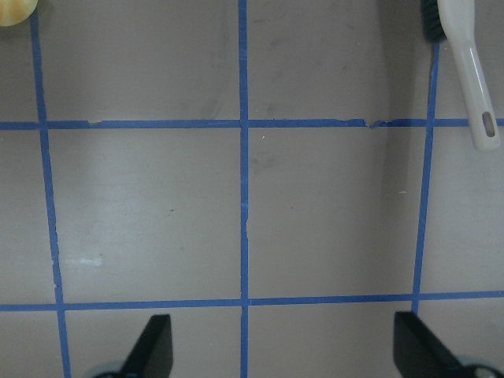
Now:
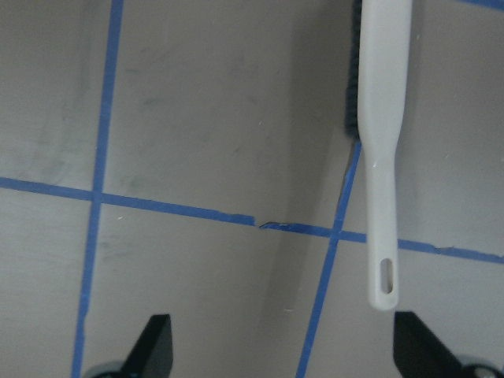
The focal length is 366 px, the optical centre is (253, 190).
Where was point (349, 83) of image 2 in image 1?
out of view
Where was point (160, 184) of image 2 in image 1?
[290, 105]
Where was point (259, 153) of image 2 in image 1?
[361, 67]
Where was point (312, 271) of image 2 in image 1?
[416, 156]
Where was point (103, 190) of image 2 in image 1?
[248, 117]
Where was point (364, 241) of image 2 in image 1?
[454, 125]
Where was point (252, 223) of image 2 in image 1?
[364, 124]
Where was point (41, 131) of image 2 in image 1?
[198, 79]
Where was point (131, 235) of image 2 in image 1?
[273, 150]
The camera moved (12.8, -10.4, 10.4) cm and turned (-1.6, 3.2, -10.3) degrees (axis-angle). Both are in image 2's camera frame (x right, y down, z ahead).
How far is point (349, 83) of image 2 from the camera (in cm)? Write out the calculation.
In image 1: out of view, so can't triangulate
Depth by eye ≈ 34.0 cm
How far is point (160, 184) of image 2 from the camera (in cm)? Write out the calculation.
In image 1: (290, 105)
Lens distortion: small
Without the rotation = (290, 105) rotated by (1.6, -3.2, 10.3) degrees = (285, 101)
Parallax in x = 285 - 160 = 125 px
Pixels from centre = 285 - 253 = 32 px
Depth = (focal length · move right - pixels from centre · move ahead) / parallax = (366 · 12.8 - 32 · 10.4) / 125 = (4684.8 - 332.8) / 125 = 4352 / 125 = 34.8 cm
